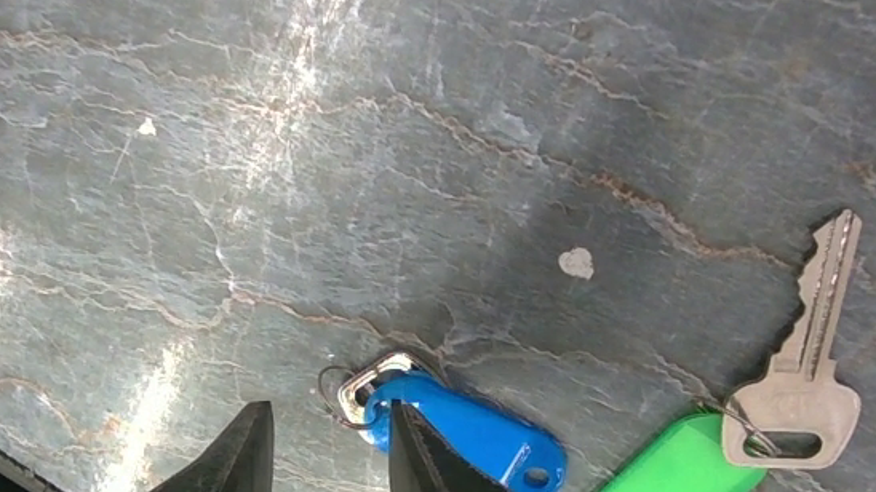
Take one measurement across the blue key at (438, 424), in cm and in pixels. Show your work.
Actual size: about 4.8 cm
Edge pixels: (368, 400), (566, 469)
Size in pixels = sqrt((566 - 368)^2 + (469 - 400)^2) = 210 px
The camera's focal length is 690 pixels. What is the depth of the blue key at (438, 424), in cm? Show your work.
Depth = focal length * actual size / size in pixels = 690 * 4.8 / 210 = 15.8 cm
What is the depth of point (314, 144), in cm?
14.5
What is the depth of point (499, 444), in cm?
15.6
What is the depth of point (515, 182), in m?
0.135
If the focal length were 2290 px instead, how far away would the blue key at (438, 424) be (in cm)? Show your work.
Depth = focal length * actual size / size in pixels = 2290 * 4.8 / 210 = 52.3 cm
